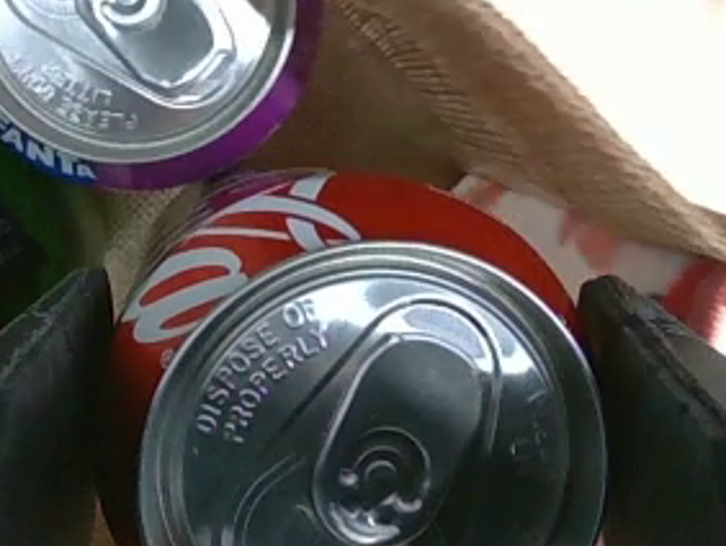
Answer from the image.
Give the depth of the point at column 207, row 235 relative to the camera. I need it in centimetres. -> approx. 12.2 cm
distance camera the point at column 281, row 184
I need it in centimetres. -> approx. 12.7 cm
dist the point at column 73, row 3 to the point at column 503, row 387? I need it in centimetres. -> approx. 9.1 cm
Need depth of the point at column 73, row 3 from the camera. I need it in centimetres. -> approx. 15.4 cm
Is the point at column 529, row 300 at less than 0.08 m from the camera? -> no
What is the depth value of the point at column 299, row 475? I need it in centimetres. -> approx. 11.3 cm
